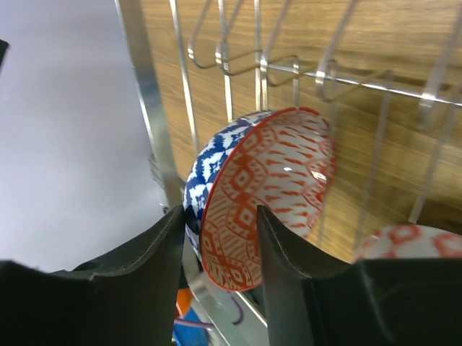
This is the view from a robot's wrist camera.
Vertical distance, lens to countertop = 16.8 cm.
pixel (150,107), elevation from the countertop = 10.7 cm.
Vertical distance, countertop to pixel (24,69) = 16.5 cm.
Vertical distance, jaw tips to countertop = 11.1 cm.
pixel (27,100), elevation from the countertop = 18.0 cm.
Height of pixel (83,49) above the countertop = 6.5 cm.
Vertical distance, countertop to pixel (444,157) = 0.0 cm.
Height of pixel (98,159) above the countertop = 10.5 cm.
